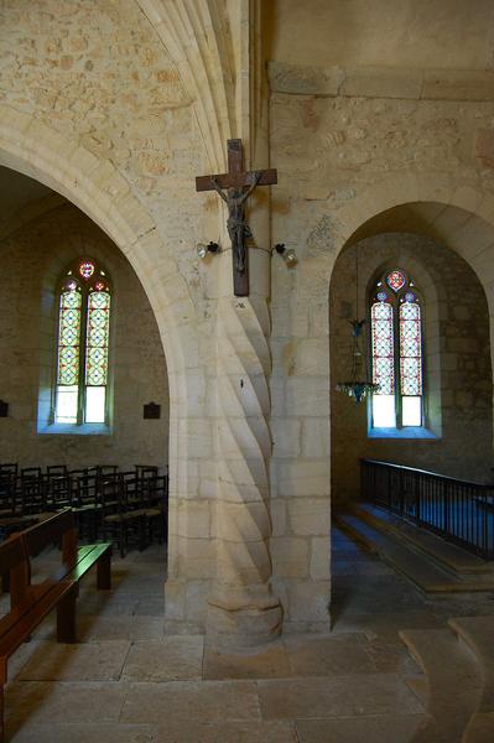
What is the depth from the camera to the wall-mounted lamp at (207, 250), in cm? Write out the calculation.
Edges: (197, 252), (220, 247)
Physical size parallel to the image plane ≈ 18.1 cm
Size in the image = √((220 − 197)² + (252 − 247)²) = 24 px
Focal length ≈ 530 px
Depth = focal length × physical size ÷ size in the image = 530 × 18.1 ÷ 24 = 399.7 cm
